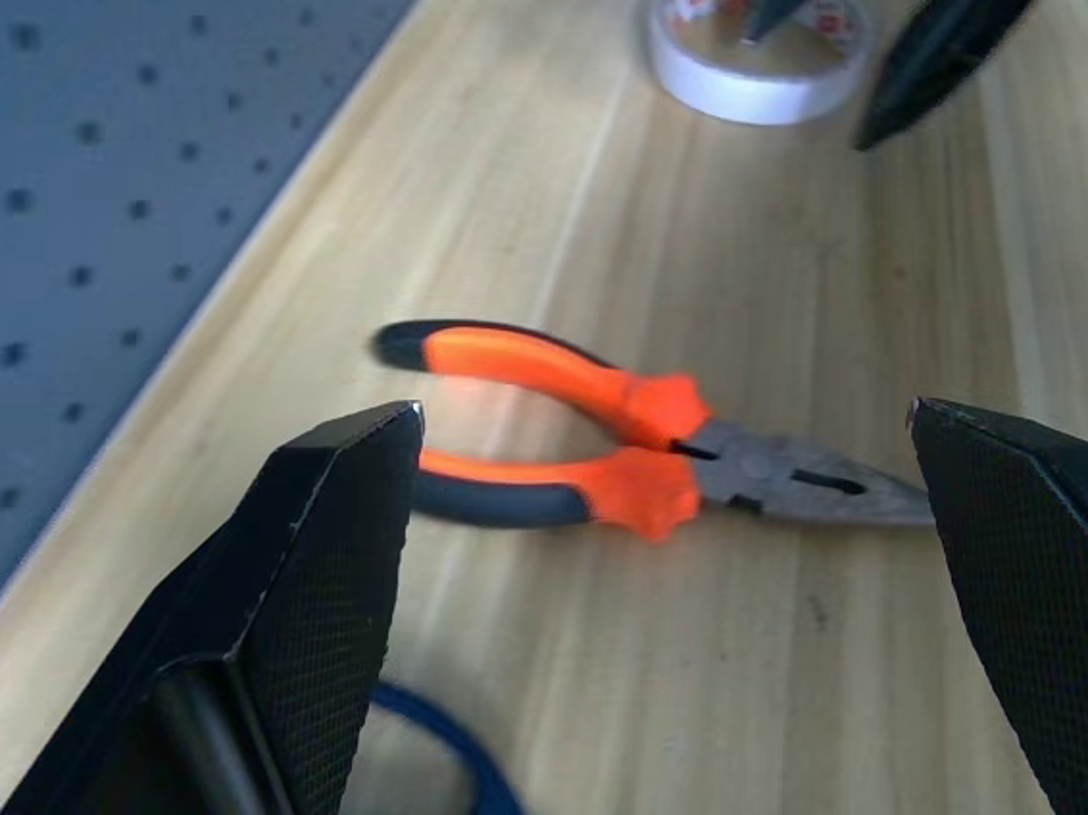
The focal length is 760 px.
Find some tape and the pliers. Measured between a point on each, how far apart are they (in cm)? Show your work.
Tape: at (762, 39), depth ≈ 28.6 cm
Pliers: at (646, 450), depth ≈ 17.6 cm
Offset across the image ≈ 15.3 cm
Depth offset = 28.6 − 17.6 = 11.0 cm
Straight-line distance = √(offset across the image² + depth offset²) = √(15.3² + 11.0²) = 18.8 cm
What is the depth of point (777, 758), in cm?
15.1
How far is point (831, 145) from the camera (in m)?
0.265
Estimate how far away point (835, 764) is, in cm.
15.0
